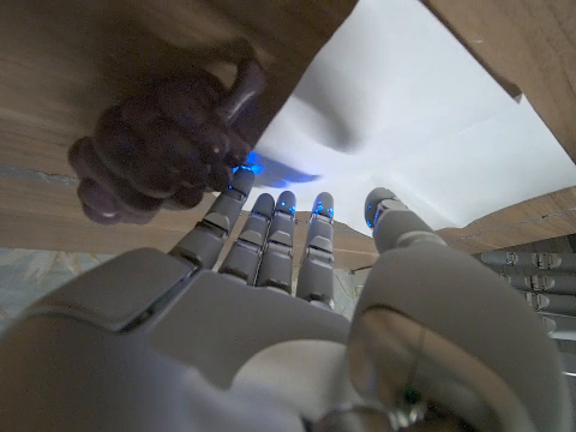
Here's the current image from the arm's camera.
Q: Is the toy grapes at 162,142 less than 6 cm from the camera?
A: Nope.
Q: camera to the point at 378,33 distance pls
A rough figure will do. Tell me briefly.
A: Depth: 13 cm.
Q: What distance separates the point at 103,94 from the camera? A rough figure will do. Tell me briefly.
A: That's 15 cm.
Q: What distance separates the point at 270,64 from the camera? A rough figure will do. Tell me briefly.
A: Looks like 14 cm.
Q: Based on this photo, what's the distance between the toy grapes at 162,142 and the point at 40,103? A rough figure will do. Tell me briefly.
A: Roughly 9 cm.
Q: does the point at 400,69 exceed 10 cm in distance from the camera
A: Yep.
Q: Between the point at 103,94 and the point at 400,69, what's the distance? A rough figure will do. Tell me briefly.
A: That's roughly 16 cm.
